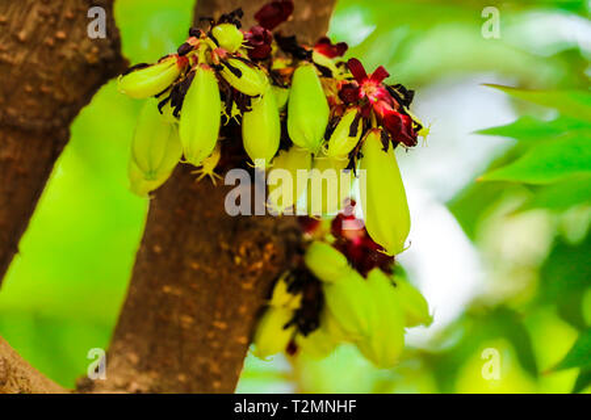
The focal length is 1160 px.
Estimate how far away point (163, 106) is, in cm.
36.8
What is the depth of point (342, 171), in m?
0.380
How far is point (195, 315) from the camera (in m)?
0.450
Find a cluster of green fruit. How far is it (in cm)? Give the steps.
Pixel: (340, 310)
Opposite edges: (263, 314), (427, 307)
Span in the image = sqrt((427 - 263)^2 + (314 - 307)^2) = 164 px
Real span: about 6.1 cm
Distance from the camera = focal length * real span / span in the image = 1160 * 6.1 / 164 = 43.1 cm
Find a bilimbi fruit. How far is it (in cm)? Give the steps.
Pixel: (384, 194)
Opposite edges: (373, 129), (393, 253)
Span in the image = sqrt((393 - 373)^2 + (253 - 129)^2) = 126 px
Real span: about 4.0 cm
Distance from the camera = focal length * real span / span in the image = 1160 * 4.0 / 126 = 36.8 cm
